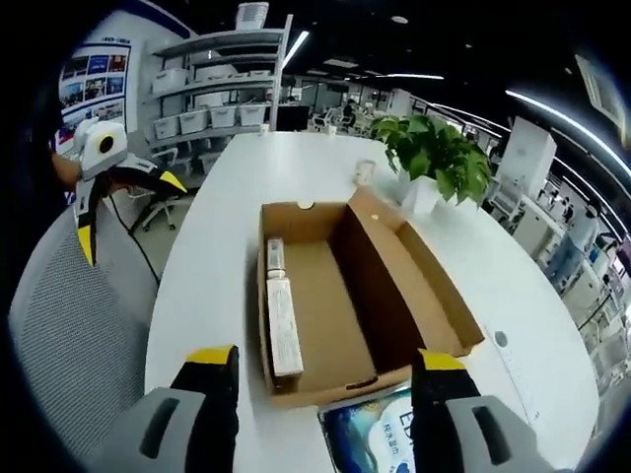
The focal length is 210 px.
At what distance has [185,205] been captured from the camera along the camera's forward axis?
1.783 meters

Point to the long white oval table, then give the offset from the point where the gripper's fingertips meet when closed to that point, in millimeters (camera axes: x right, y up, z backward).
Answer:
[296, 168], offset (-121, 367, -587)

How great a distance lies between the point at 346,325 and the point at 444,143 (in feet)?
1.602

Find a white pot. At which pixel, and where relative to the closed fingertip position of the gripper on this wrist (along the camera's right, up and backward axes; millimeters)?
[421, 195], offset (266, 225, -417)

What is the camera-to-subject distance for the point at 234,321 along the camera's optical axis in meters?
0.258

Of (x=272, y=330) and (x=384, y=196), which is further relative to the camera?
(x=384, y=196)

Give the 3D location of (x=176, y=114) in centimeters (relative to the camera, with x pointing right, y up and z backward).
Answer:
(-152.4, 142.3, -134.8)

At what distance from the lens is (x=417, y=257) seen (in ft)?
1.272

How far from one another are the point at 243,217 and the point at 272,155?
1.735 feet

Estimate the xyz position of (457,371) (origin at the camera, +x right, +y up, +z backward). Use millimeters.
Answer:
(61, -55, -71)

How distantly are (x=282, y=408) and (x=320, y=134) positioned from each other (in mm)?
1612

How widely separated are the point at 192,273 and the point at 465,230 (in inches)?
29.92

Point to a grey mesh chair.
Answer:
(69,326)

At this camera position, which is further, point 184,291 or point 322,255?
point 322,255

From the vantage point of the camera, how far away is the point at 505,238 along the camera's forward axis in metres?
0.623

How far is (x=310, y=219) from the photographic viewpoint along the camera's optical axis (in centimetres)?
36.9

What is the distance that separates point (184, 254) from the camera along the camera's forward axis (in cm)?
33.0

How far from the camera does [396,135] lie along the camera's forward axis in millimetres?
486

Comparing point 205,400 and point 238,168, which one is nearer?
point 205,400

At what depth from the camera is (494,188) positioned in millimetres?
2318
